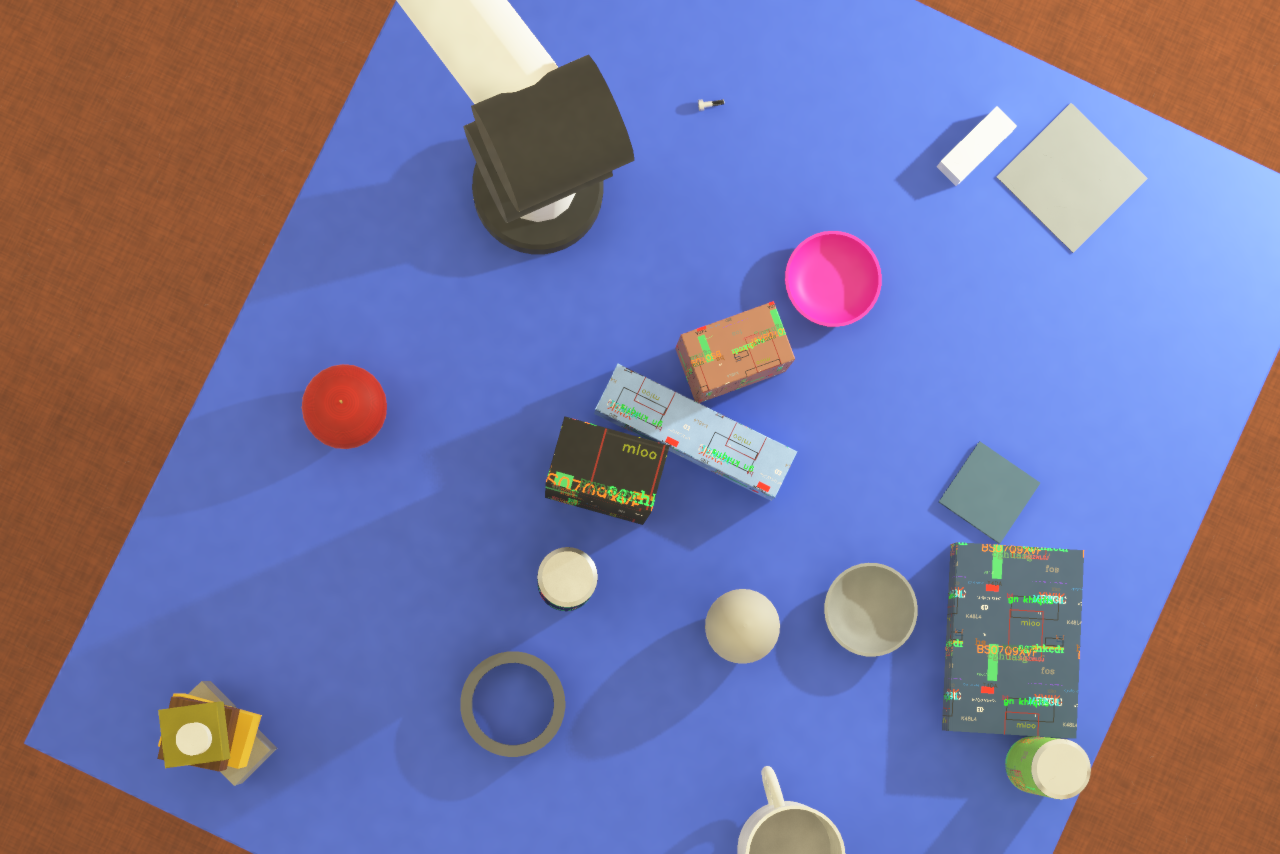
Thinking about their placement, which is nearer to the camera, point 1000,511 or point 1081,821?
point 1000,511

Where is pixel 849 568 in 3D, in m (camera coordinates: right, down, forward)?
(0.195, 0.132, 2.351)

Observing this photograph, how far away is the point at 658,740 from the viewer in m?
2.352

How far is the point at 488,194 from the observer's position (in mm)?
2363

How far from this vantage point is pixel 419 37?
7.910ft

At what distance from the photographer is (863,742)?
2.360 m

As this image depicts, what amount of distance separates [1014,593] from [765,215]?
42.8 centimetres

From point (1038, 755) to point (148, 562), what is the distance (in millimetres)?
835

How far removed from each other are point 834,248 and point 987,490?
10.67 inches

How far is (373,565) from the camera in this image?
7.736 ft

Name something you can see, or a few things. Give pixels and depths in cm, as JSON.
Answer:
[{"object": "box", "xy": [695, 432], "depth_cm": 234.4}, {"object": "bowl", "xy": [833, 278], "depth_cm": 239.9}]

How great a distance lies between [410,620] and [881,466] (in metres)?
0.466

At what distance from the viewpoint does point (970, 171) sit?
239.8 cm

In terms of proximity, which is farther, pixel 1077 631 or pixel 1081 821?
pixel 1081 821

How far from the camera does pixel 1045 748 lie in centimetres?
223.3

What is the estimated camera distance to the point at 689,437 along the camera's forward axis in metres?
2.343

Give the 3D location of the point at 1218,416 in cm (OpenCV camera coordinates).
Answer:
(55.1, -1.0, 240.5)

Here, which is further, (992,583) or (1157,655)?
(1157,655)
